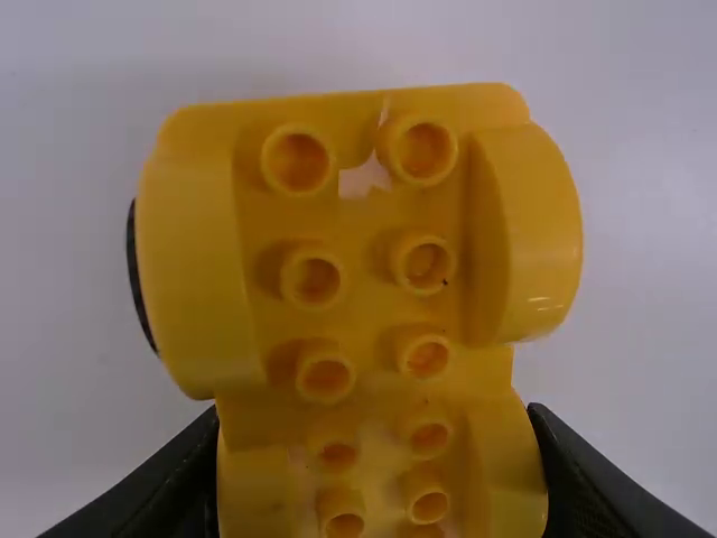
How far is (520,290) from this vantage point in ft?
0.20

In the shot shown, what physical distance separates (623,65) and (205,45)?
0.325 ft

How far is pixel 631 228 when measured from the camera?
0.399 ft

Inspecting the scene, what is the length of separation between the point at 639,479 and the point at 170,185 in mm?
177

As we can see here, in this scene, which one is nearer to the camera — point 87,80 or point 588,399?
point 87,80

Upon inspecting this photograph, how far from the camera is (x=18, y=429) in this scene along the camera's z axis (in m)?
0.12

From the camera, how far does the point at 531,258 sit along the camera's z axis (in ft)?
0.20

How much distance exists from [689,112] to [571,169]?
0.03m

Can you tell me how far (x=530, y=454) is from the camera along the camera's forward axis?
2.93 inches

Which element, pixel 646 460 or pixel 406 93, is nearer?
pixel 406 93

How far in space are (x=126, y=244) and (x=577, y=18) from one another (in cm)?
11.8

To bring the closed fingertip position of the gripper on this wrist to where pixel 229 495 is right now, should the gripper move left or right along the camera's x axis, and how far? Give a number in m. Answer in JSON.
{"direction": "left", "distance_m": 0.019}

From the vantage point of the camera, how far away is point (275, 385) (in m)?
0.07

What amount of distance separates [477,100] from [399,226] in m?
0.02

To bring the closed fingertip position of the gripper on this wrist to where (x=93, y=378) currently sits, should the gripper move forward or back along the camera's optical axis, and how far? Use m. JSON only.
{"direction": "forward", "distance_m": 0.019}

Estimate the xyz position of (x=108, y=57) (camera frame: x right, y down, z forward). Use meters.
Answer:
(-0.055, -0.046, 0.092)

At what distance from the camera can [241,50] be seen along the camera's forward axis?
0.10 meters

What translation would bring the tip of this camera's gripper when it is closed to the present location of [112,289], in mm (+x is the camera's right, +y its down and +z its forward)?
(-64, -30, 13)

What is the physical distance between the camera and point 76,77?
9.2cm

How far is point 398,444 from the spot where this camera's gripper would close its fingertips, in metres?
0.02

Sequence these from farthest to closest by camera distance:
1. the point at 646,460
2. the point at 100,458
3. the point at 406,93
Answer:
the point at 646,460 → the point at 100,458 → the point at 406,93

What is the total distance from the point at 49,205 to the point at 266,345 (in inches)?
2.82

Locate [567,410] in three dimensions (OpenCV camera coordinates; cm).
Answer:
(6.4, 4.4, 13.9)

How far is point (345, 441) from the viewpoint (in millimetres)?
73

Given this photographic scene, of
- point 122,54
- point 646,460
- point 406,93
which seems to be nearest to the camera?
point 406,93

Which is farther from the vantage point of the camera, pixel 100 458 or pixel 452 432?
pixel 100 458

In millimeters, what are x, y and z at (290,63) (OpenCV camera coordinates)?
(-17, -47, 97)
